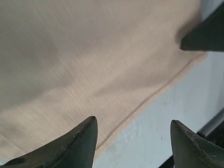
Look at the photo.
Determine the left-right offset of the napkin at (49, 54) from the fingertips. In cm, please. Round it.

Compared with the fingertips, the napkin at (49, 54) sits off to the side by 6 cm to the left.

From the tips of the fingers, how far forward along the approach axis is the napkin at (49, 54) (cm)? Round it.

Along the tool axis, the napkin at (49, 54) sits beyond the tool tip by 4 cm.

